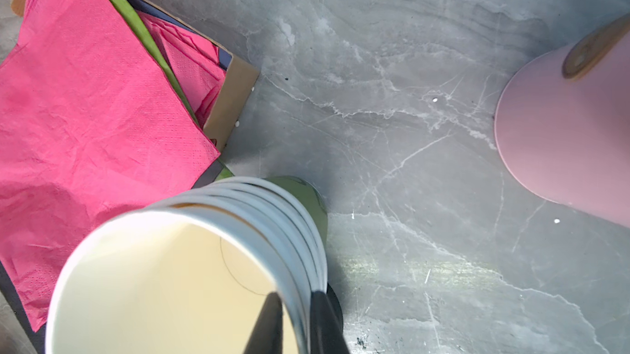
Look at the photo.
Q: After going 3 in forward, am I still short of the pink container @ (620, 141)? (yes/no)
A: no
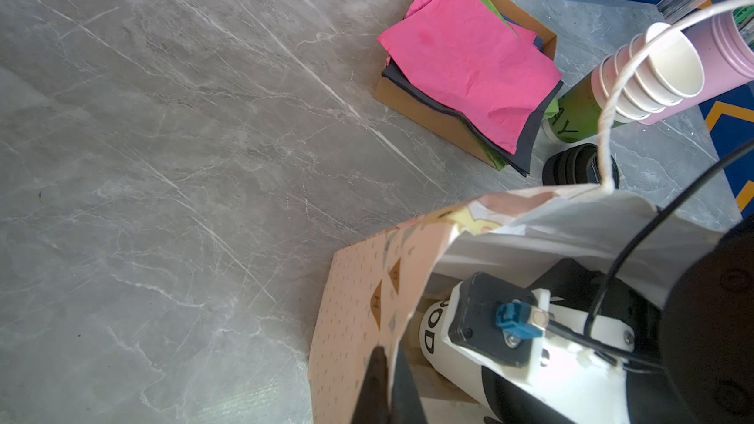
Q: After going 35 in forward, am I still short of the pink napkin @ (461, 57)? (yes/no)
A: no
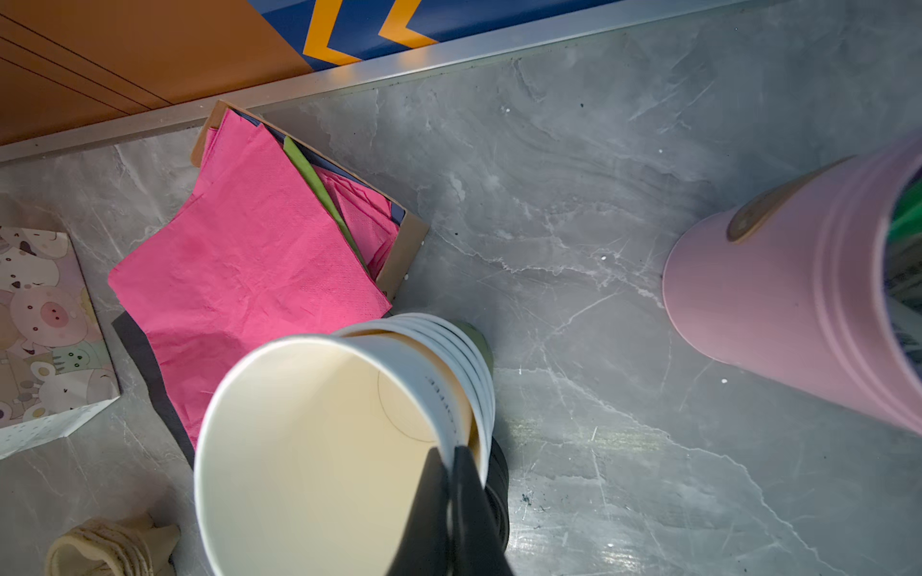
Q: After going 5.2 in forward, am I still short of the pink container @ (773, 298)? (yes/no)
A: no
